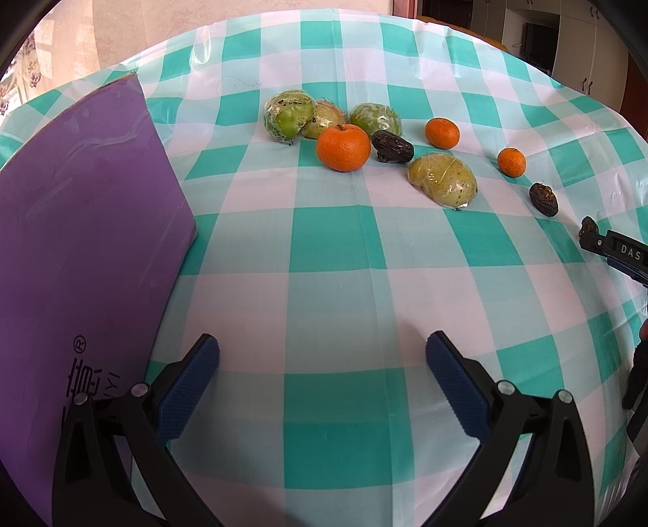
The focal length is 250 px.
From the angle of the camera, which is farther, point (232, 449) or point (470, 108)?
point (470, 108)

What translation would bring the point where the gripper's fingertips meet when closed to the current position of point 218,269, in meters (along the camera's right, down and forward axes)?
(-0.064, -0.033, 0.014)

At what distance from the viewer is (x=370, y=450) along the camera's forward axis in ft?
0.28

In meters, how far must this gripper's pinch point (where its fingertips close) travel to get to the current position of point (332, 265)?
0.04

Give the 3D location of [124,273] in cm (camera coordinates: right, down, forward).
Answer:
(-9.2, 0.3, 8.9)

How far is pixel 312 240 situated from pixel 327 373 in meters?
0.08

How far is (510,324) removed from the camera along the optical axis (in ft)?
0.39

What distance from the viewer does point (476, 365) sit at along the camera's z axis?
75 millimetres

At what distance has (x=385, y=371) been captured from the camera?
108 millimetres

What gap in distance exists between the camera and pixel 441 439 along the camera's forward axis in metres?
0.09

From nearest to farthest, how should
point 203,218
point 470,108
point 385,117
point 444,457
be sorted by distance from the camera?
point 444,457, point 203,218, point 385,117, point 470,108

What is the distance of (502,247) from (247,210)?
19.5 cm

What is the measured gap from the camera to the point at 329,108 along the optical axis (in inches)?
9.16

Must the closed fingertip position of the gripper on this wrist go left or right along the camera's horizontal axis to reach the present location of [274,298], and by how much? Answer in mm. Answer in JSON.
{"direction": "left", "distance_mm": 26}

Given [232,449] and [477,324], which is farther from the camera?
[477,324]

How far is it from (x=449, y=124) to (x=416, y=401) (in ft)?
0.90

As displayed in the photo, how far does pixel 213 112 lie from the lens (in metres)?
0.27

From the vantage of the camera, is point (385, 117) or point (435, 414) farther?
point (385, 117)

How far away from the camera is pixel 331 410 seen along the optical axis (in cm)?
9.8

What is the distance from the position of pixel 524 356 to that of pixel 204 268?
20.4 cm

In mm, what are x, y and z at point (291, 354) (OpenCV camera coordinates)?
(-15, 42, 114)

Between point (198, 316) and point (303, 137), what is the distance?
21.6cm

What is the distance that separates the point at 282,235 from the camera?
0.16 metres

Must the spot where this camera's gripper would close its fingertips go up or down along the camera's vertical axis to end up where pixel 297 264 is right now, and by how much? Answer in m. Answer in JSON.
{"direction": "up", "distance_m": 0.036}

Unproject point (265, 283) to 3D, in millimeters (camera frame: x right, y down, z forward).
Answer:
(-33, 9, 138)

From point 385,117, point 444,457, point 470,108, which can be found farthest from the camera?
point 470,108

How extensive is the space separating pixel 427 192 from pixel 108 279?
0.707 feet
